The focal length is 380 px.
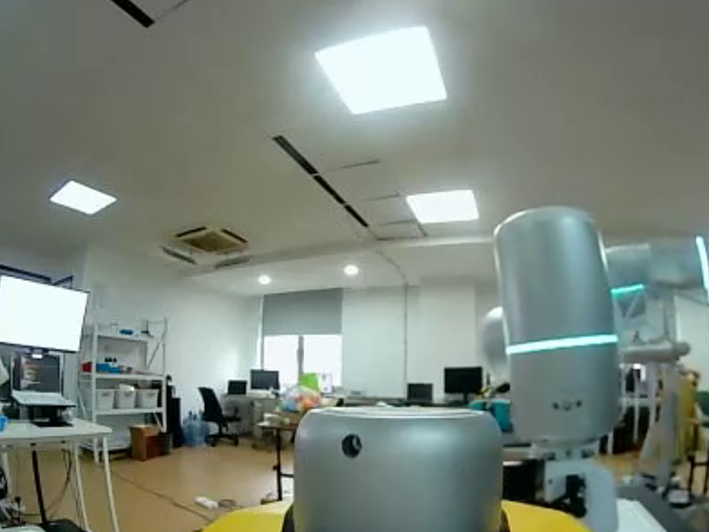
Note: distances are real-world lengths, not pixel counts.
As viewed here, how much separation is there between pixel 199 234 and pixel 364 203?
194.4cm

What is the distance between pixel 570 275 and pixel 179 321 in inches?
223.95

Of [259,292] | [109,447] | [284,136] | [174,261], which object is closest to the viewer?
[284,136]

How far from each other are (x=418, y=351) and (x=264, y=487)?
2930 millimetres

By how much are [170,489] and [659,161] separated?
490.0 cm

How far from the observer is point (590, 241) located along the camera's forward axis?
266 millimetres

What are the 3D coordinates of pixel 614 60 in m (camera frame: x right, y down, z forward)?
(1.331, -1.233, 1.533)

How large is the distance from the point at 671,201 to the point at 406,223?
2746mm

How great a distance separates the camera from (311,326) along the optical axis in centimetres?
580.6

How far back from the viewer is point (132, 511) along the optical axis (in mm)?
2019

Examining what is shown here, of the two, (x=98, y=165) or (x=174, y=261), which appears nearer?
(x=98, y=165)

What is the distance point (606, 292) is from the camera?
10.20 inches

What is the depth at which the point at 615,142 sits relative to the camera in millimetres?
2193

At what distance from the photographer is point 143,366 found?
451.8 cm

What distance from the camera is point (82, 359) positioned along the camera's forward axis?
12.144 feet

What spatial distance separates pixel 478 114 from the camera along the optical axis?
2.260 m

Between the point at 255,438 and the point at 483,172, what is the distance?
4.689 m

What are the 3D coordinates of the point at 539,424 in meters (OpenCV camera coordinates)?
(0.141, 0.117, 0.248)

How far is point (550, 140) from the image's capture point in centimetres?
237.6

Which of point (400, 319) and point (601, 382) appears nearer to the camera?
point (601, 382)

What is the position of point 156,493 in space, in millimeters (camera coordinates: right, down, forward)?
(-1758, 1779, 2500)

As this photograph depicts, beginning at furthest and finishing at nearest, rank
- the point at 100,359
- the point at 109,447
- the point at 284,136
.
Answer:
1. the point at 100,359
2. the point at 109,447
3. the point at 284,136
